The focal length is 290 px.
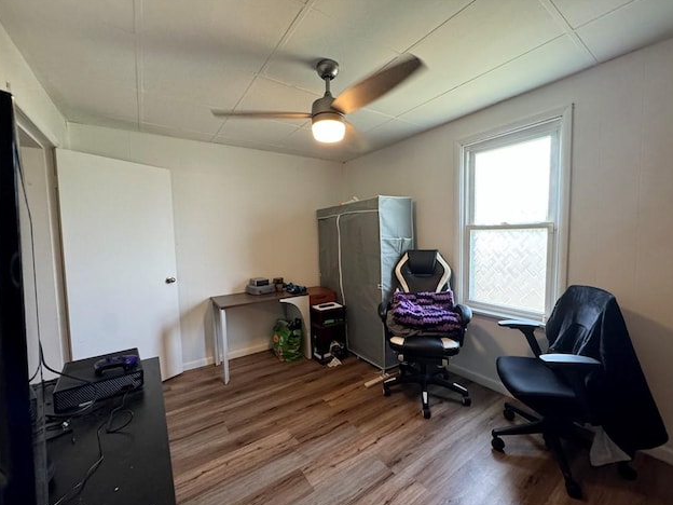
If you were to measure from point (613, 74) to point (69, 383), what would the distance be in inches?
127

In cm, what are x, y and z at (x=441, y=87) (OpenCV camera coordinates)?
(74, -115, 201)

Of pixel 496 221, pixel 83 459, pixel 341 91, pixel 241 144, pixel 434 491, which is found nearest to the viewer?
pixel 83 459

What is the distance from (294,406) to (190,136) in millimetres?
2675

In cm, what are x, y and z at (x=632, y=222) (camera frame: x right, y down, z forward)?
(176, -18, 170)

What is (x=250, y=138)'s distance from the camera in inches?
116

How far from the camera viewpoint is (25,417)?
0.57m

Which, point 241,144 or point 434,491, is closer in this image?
point 434,491

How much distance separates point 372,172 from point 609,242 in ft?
7.59

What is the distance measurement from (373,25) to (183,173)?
231 centimetres

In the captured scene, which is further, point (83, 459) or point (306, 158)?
point (306, 158)

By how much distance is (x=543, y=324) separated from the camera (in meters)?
2.09

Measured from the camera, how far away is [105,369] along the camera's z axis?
4.21 feet

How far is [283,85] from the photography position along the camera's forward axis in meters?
1.94

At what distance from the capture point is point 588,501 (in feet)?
4.68

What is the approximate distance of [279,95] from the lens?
206cm

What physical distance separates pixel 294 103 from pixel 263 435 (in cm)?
238

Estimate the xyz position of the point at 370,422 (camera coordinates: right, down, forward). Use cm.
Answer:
(24, 122, 207)

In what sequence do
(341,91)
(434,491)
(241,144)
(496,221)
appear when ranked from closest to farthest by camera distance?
(434,491), (341,91), (496,221), (241,144)

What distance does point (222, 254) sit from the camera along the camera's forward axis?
3154 millimetres

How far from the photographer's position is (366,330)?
2967 mm

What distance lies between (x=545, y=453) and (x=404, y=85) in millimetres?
2492
